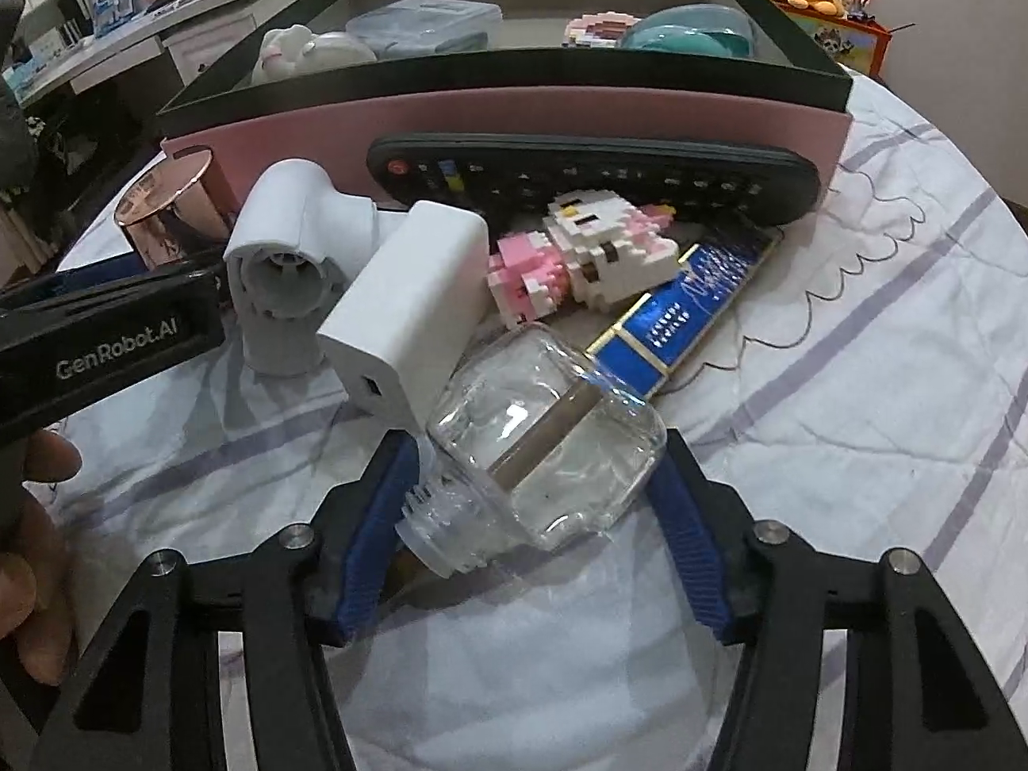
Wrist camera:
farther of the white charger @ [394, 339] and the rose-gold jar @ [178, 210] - The rose-gold jar
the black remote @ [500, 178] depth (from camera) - 146 mm
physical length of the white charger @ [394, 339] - 58 mm
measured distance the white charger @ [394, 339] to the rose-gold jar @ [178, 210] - 98 mm
